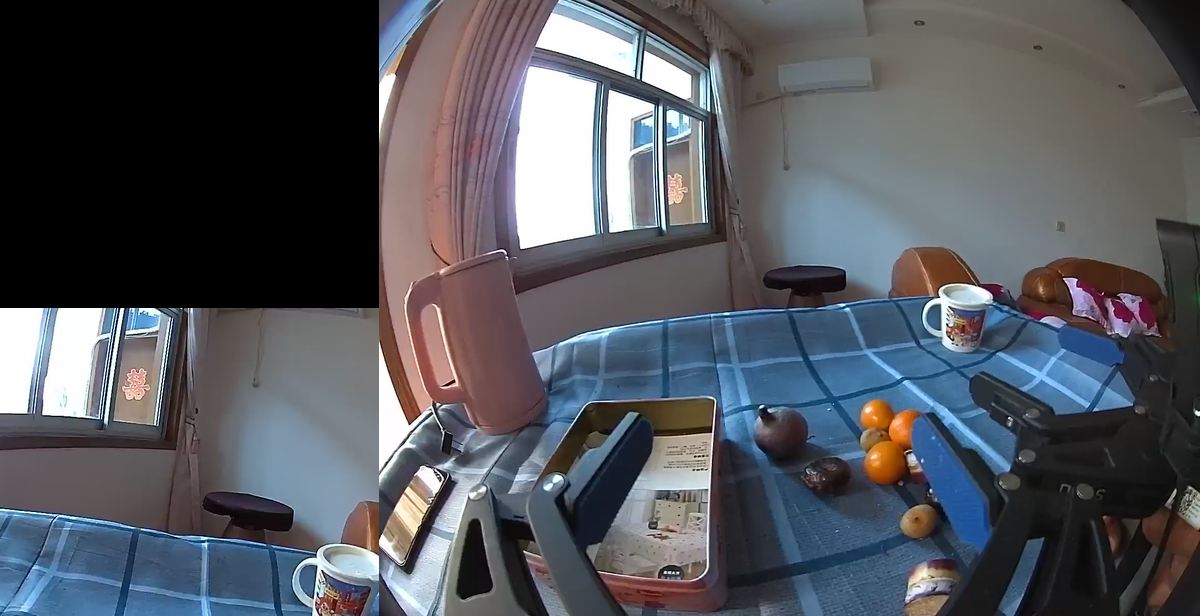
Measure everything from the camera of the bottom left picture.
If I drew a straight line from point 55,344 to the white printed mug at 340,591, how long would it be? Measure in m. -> 1.69 m.
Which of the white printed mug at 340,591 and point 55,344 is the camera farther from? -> Point 55,344.
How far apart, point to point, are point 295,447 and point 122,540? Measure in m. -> 2.19 m.
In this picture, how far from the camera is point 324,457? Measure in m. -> 2.36 m.
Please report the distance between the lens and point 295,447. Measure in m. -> 2.46 m.
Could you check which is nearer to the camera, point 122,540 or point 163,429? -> Point 122,540.
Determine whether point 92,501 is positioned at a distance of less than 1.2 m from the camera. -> No.
